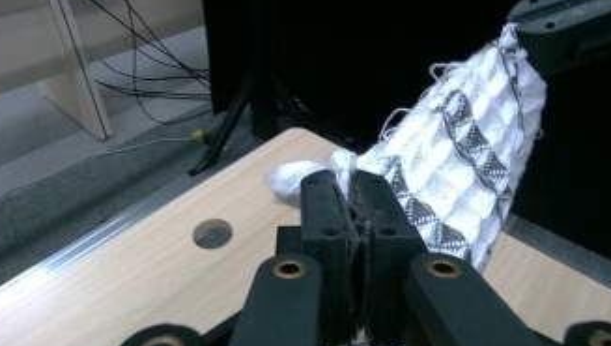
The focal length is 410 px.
### Of pixel (326,298) and the cloth at (462,163), which lies nearer to the camera? Reply in plain English.
I'd say pixel (326,298).

### Find the depth of pixel (583,165). Give it in centimeters. No need to be exact. Reply in plain English.
About 91 centimetres.

### depth from camera for pixel (307,126)
Give it in centimeters. No need to be exact. Reply in plain English.
I'd say 155 centimetres.

### Estimate the camera's range to pixel (142,90). Give it in centimeters. No need to be exact. Reply in plain English.
The depth is 196 centimetres.

### What is the true 3D distance from pixel (583,165) to the cloth at (462,163), in centimeters? No need to be exact. Reply in plain English.
It comes to 95 centimetres.

